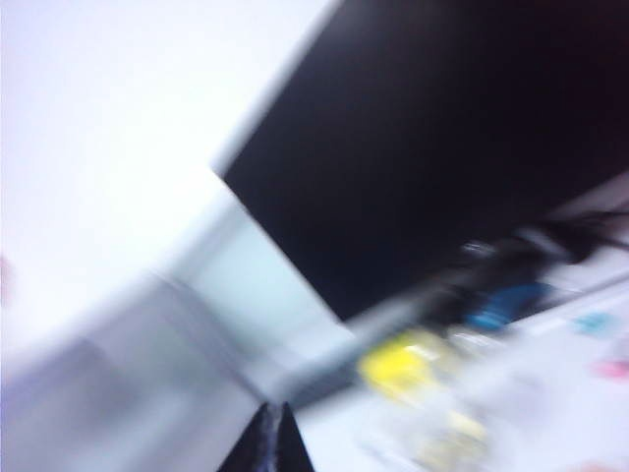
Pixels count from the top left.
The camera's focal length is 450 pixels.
1. If the hand keeps moving straight where it points, how far until the fingertips are level with the monitor located at 442,129? A rough figure will do.
42 cm
2. Is the target, the monitor located at 442,129, left or right of where the fingers are?
Right
